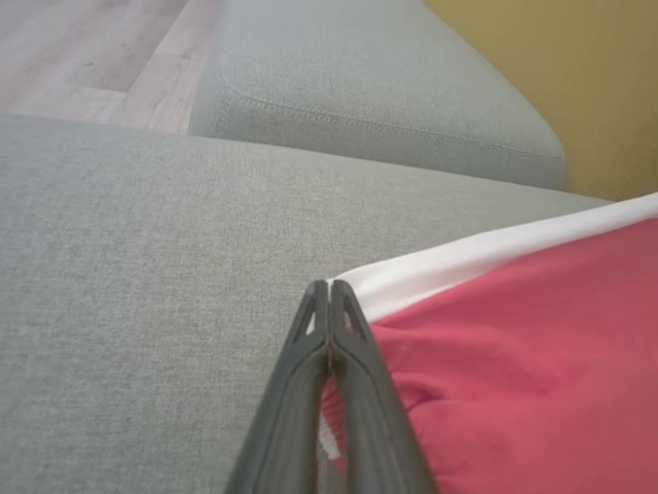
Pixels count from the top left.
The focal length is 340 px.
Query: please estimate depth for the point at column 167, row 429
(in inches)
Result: 4.3 inches
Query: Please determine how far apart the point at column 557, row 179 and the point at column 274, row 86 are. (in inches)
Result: 17.7 inches
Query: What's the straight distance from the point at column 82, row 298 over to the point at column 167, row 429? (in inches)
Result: 2.7 inches
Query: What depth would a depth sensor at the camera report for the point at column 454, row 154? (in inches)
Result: 17.7 inches
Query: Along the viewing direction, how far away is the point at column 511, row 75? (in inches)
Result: 27.8 inches
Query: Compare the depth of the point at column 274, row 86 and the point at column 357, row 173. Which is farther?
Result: The point at column 274, row 86
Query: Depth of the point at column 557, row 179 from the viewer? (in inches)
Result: 20.6 inches
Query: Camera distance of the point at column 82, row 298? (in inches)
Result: 5.3 inches
